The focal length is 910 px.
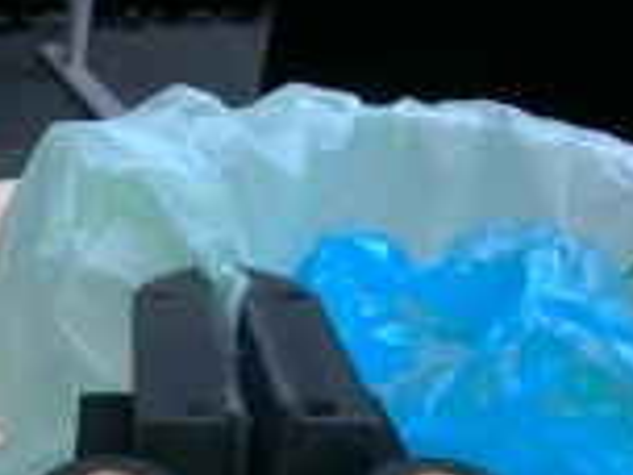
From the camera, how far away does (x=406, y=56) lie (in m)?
1.687

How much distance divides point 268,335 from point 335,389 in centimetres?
1.2

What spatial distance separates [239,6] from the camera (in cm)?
278.0

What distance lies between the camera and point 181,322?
9.8 cm

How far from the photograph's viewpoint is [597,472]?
0.551ft

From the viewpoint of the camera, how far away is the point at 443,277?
20.1cm

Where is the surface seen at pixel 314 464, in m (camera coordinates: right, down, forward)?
(0.000, 0.020, 0.080)

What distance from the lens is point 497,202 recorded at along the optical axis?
9.07 inches

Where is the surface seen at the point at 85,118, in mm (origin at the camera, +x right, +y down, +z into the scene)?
(-533, -275, 2042)

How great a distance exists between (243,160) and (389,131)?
4.0 centimetres

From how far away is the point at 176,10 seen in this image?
2.671 meters

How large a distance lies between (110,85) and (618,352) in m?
2.169

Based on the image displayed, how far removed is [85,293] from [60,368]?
14 mm

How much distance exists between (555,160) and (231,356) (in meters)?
0.156

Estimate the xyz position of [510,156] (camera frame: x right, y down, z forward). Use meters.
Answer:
(0.045, -0.019, 0.232)

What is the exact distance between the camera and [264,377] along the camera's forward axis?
8.9 centimetres

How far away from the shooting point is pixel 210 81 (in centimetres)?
239.5
